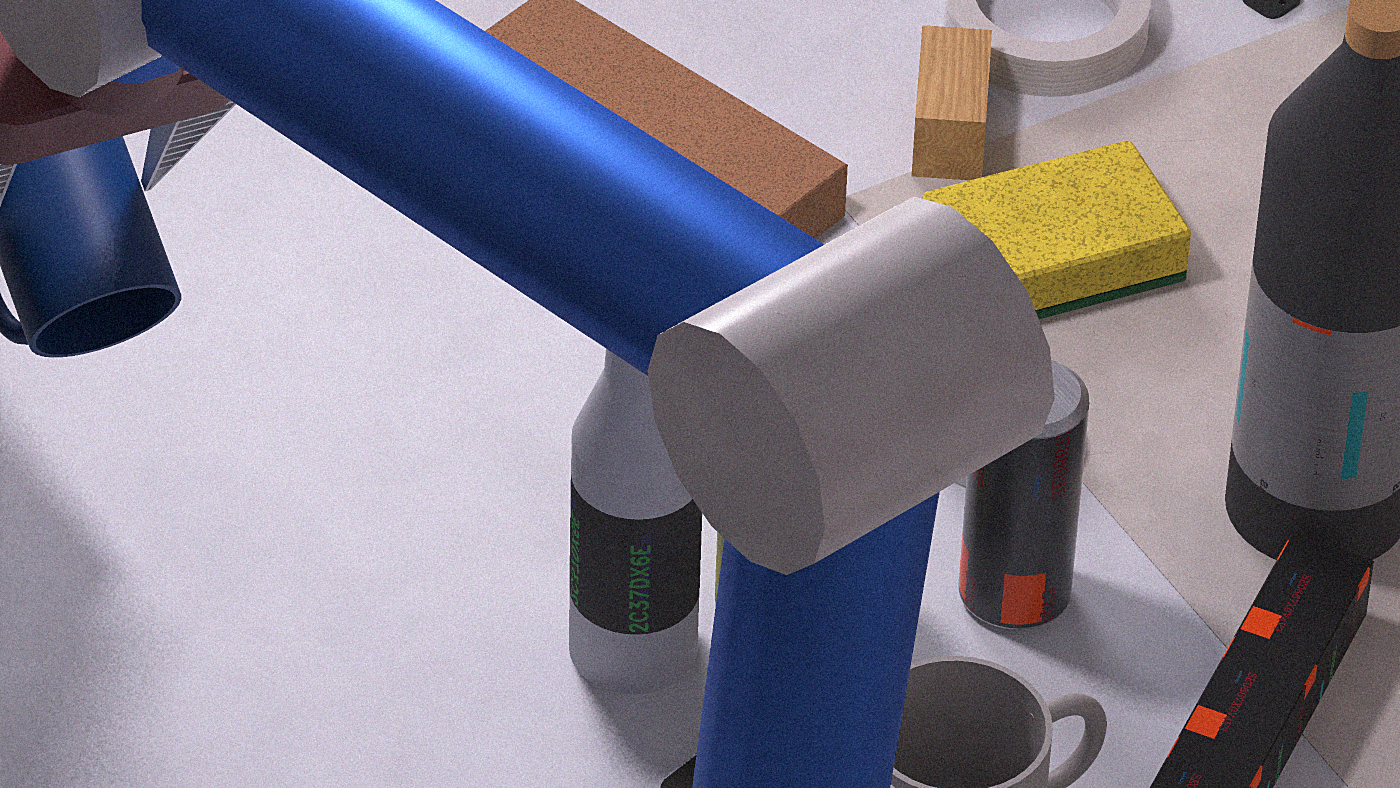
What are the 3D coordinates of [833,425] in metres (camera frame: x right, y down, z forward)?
(0.049, 0.012, 2.280)

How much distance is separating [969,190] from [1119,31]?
15.7cm

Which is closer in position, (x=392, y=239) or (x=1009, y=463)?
(x=1009, y=463)

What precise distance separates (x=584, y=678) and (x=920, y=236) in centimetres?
60.6

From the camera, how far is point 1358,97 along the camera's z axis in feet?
9.10

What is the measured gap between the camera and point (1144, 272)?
3071mm

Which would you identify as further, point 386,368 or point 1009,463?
point 386,368

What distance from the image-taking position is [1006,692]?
9.145 ft

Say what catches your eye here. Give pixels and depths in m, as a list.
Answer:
- mug [987,729]: 2.810 m
- sponge [1079,226]: 3.065 m

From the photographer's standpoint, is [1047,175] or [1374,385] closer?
[1374,385]

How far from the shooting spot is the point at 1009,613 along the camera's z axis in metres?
2.90

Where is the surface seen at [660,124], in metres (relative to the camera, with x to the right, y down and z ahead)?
(-0.020, -0.134, 3.109)

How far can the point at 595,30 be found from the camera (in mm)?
3159

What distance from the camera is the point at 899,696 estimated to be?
245.3 cm

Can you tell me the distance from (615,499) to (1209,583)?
1.038 ft

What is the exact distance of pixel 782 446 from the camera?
2288 millimetres

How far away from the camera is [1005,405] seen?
7.631ft

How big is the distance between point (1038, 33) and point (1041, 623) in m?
0.43
